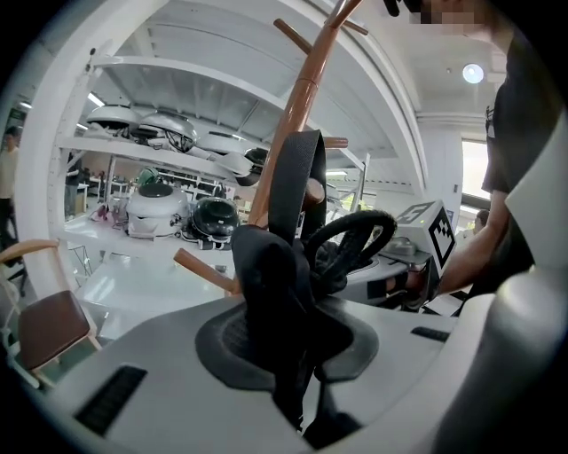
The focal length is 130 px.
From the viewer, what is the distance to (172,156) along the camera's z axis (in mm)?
401

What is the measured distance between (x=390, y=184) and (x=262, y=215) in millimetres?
5199

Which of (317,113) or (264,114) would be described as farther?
(317,113)

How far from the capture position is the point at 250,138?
1081mm

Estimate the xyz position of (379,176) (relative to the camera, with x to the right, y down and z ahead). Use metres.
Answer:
(3.016, -1.631, 3.622)

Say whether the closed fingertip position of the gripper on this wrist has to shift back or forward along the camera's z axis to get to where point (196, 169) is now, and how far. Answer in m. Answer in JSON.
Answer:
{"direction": "forward", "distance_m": 0.364}

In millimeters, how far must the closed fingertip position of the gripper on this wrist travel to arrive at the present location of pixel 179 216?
826

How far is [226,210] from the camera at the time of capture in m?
0.799

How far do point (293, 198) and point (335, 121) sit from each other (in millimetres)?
2654

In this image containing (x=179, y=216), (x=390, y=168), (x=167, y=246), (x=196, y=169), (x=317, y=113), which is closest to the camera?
(x=196, y=169)

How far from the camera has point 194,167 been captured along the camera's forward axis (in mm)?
463

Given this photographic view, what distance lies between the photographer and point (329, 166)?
1.269m

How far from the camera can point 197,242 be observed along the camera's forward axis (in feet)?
2.171

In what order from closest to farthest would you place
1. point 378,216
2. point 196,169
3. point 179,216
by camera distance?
point 378,216 < point 196,169 < point 179,216

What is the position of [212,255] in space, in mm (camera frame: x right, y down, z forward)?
(-379, 147, 643)

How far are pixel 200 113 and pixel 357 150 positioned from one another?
9.959 feet

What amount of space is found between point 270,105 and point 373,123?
204.7cm

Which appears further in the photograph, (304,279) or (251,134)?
(251,134)

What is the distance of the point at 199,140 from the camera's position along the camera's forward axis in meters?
0.572

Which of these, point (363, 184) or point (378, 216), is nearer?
point (378, 216)

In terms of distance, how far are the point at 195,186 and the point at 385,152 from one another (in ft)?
19.719

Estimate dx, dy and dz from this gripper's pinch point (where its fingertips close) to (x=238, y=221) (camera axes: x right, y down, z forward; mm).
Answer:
(-323, -97, 766)

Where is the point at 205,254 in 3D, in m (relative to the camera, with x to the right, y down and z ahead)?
(-0.409, 0.136, 0.625)

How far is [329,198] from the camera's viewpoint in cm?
109.8

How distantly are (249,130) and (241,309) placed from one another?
4.188 ft

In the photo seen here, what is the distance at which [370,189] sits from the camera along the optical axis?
440.2 cm

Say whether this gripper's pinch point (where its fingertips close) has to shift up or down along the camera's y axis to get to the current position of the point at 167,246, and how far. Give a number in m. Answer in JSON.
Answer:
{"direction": "down", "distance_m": 0.043}
